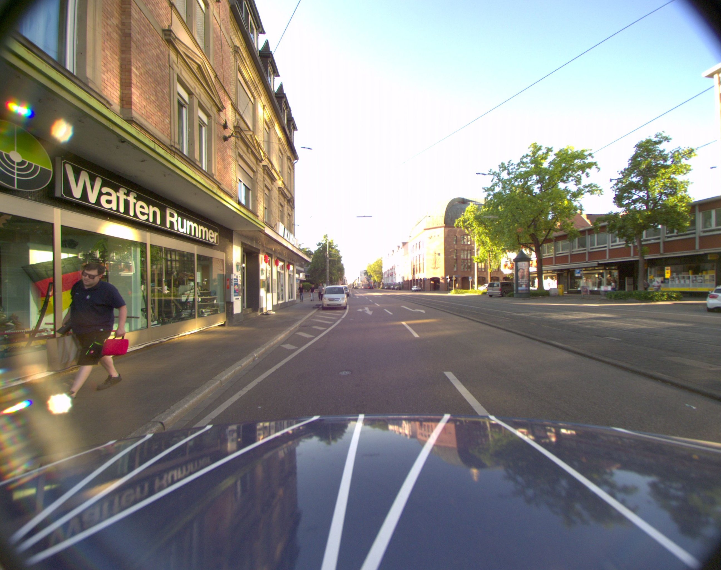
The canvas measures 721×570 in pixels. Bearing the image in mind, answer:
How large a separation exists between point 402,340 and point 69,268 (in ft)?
24.8

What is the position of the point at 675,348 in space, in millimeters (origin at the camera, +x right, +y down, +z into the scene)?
(7287, 1403, 5886)

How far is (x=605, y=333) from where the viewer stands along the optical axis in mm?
7654

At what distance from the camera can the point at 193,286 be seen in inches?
350

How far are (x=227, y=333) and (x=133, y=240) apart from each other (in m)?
4.19

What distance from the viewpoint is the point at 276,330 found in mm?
9447

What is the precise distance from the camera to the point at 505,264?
44.5 meters

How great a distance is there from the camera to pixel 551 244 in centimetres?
3507

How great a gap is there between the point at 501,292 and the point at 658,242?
13.6 meters

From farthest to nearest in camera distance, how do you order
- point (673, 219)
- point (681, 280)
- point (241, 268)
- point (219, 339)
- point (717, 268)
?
point (681, 280)
point (717, 268)
point (673, 219)
point (241, 268)
point (219, 339)

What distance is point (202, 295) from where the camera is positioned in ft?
28.9

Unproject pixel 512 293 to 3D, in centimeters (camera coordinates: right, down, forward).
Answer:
(1786, 64, 2998)

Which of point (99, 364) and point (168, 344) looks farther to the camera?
point (168, 344)

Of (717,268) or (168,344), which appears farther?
(717,268)

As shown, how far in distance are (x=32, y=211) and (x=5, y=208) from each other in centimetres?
27

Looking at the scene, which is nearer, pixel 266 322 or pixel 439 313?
pixel 266 322

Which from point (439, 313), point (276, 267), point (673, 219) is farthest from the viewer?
point (673, 219)

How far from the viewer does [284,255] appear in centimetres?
1674

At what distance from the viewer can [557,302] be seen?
23306 millimetres

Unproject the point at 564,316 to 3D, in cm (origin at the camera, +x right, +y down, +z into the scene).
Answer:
(925, 132, 1157)

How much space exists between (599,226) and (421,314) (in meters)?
23.4

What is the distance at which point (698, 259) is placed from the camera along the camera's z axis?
22.1 metres

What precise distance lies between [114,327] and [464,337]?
7772 mm
